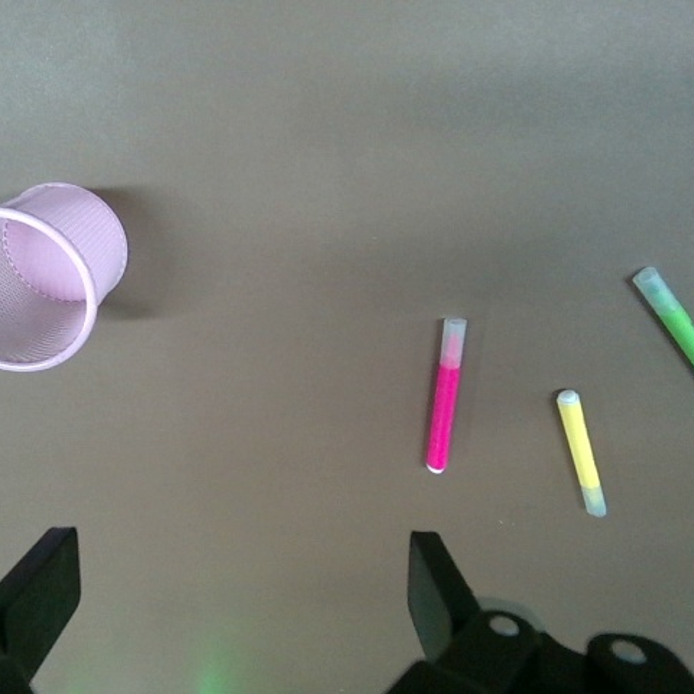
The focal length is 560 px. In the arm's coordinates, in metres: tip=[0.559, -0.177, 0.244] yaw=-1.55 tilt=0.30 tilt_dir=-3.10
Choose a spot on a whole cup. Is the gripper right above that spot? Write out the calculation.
Whole cup: at (26, 276)
Where the gripper would land: (261, 306)
Offset right in the picture ≈ -0.159 m
Offset up in the picture ≈ 0.027 m
Picture right, in the arm's axes = (cos(yaw), sin(yaw)) = (cos(-1.55), sin(-1.55)) = (0.021, -1.000)
Picture up, in the arm's axes = (-sin(yaw), cos(yaw)) = (1.000, 0.021)
Move = offset right * picture right + offset up * picture up = -0.159 * (0.021, -1.000) + 0.027 * (1.000, 0.021) = (0.024, 0.160) m
Goal = tip + move = (0.559, -0.177) + (0.024, 0.160) = (0.583, -0.017) m
Length of the move = sqrt(0.024^2 + 0.160^2) = 0.162 m
Lined up (within 0.02 m)? 0.162 >= 0.02, so no
